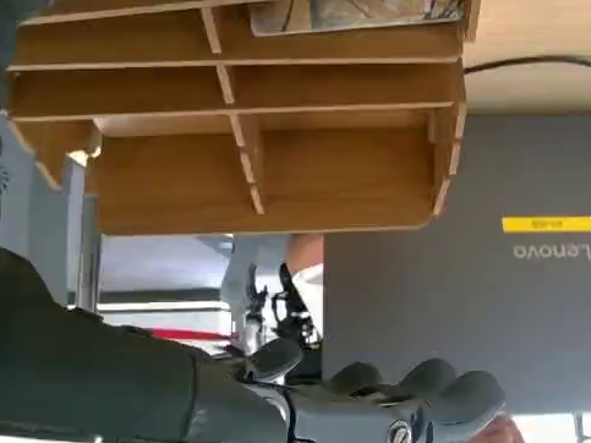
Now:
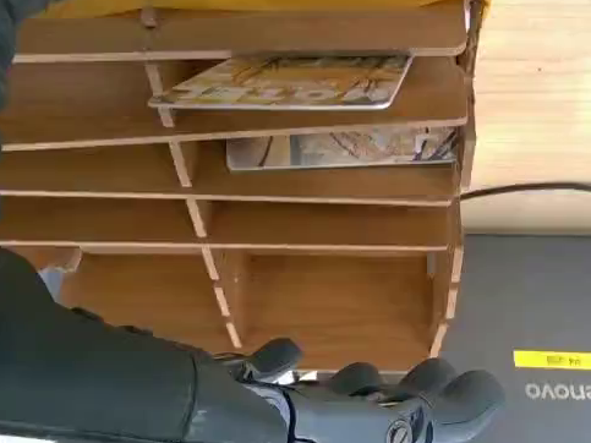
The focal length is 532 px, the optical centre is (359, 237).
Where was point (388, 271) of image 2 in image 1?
[392, 138]
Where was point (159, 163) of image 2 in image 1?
[191, 30]
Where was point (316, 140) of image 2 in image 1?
[334, 2]
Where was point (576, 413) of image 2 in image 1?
[557, 269]
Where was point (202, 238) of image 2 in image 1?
[230, 104]
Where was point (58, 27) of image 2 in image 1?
out of view
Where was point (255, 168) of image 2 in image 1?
[278, 33]
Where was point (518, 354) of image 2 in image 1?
[506, 220]
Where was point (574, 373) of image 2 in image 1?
[556, 235]
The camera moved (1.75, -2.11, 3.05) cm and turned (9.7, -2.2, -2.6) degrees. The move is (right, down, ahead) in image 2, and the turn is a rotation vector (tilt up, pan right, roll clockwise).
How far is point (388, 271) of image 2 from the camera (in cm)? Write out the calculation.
In image 1: (392, 138)
Lens distortion: small
Without the rotation = (392, 138) rotated by (-9.7, 2.2, 2.6) degrees = (414, 231)
Shift in y = 231 - 271 = -40 px
Pixels from centre = 231 - 237 = -6 px
Depth = (focal length * move down - pixels from centre * move ahead) / shift = (532 * (-2.11) - (-6) * 3.05) / (-40) = (-1122.52 - (-18.3)) / (-40) = -1104.22 / (-40) = 27.6 cm
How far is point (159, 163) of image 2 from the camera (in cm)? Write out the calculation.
In image 1: (191, 30)
Lens distortion: small
Without the rotation = (191, 30) rotated by (-9.7, 2.2, 2.6) degrees = (228, 123)
Shift in x = 228 - 159 = 69 px
Pixels from centre = 228 - 359 = -131 px
Depth = (focal length * move right - pixels from centre * move ahead) / shift = (532 * 1.75 - (-131) * 3.05) / 69 = (931 - (-399.55)) / 69 = 1330.55 / 69 = 19.3 cm
